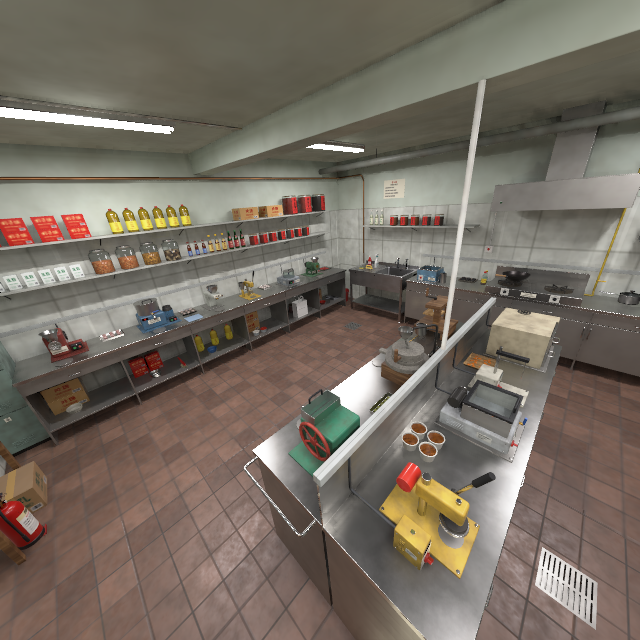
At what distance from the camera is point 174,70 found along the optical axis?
4.632 feet

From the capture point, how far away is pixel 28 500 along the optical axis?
212.2 centimetres

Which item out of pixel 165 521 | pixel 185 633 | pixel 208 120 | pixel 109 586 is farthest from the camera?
pixel 208 120

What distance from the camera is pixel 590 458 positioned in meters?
2.246

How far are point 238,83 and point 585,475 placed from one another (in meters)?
3.880

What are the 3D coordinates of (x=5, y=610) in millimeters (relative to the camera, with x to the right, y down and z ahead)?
(-1982, 1831, 1630)

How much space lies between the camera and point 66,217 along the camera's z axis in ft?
8.788

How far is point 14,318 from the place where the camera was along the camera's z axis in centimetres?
272.8

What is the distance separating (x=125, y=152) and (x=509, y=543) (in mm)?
5128

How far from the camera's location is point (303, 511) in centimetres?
129.6

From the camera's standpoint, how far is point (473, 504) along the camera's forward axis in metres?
1.216

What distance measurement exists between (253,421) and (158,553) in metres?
1.256

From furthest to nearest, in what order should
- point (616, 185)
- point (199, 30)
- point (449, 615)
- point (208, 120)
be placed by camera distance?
point (616, 185), point (208, 120), point (199, 30), point (449, 615)

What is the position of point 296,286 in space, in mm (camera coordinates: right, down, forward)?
(-419, -597, 4608)

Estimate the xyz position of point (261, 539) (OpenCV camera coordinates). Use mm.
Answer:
(-425, 1593, 1877)

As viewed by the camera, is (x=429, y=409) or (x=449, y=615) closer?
(x=449, y=615)

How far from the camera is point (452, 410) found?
1603mm

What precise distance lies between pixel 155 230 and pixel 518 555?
4498mm

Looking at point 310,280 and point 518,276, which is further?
point 310,280

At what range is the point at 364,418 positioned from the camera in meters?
1.738

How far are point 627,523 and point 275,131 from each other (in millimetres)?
3978

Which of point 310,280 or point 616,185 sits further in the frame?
point 310,280

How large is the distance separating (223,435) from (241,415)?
0.300m
